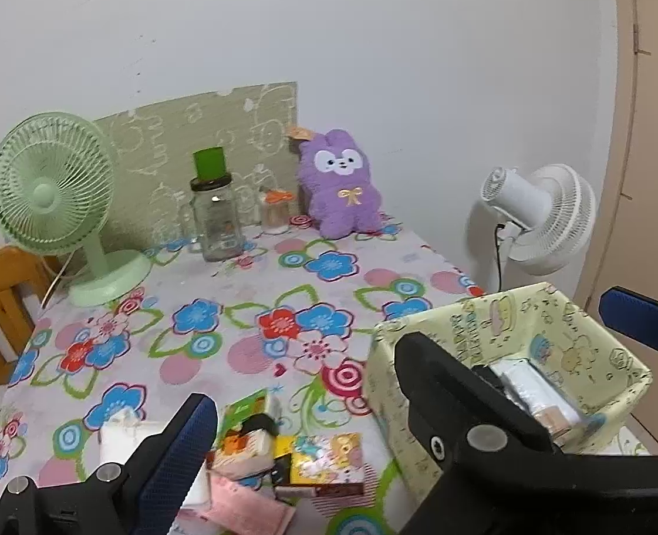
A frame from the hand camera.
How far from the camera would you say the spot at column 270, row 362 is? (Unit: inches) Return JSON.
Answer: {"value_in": 15.1}
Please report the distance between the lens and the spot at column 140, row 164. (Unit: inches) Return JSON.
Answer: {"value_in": 24.1}
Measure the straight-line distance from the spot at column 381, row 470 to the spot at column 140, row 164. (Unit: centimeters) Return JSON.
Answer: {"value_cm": 65.1}
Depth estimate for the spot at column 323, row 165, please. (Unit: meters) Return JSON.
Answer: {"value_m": 0.643}
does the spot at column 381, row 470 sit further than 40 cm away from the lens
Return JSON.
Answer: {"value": false}
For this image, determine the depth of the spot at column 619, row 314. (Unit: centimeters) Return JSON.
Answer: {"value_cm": 11.6}
